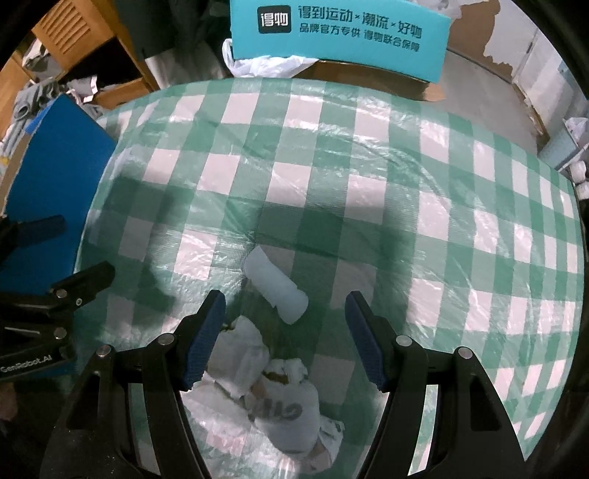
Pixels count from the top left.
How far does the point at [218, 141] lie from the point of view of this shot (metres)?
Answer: about 0.181 metres
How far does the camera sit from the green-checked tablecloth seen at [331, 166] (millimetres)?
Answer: about 168 millimetres
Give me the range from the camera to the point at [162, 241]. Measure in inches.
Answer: about 6.5 inches
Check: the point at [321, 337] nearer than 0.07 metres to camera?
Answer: no
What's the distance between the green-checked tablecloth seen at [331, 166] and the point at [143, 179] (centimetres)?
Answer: about 16.6 centimetres
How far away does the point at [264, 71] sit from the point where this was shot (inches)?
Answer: about 11.4 inches
